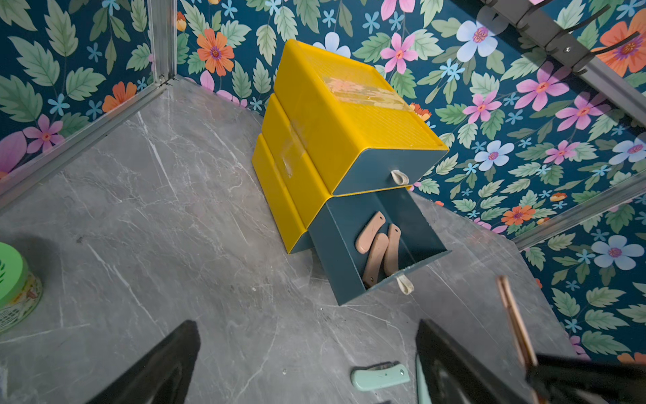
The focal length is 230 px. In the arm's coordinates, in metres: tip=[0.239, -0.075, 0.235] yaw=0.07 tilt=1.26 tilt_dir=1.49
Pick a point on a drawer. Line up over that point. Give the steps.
Drawer: at (346, 213)
Going straight down, the gripper lands at: (224, 391)
Offset right in the picture ≈ 0.126 m
Offset up in the picture ≈ 0.214 m
Picture right, in the arm's axes = (cos(yaw), sin(yaw)) = (cos(0.07), sin(0.07)) = (0.998, 0.070)
Picture up, in the arm's axes = (-sin(yaw), cos(yaw)) = (-0.070, 0.998)
Move = offset right × picture right + offset up × picture up = 0.126 × (0.998, 0.070) + 0.214 × (-0.070, 0.998) = (0.111, 0.222) m
Goal = tip + move = (0.239, -0.075) + (0.111, 0.222) = (0.350, 0.147) m
Length of the move = √(0.111² + 0.222²) = 0.248 m
Lined up already (within 0.02 m)? 0.248 ≥ 0.02, so no
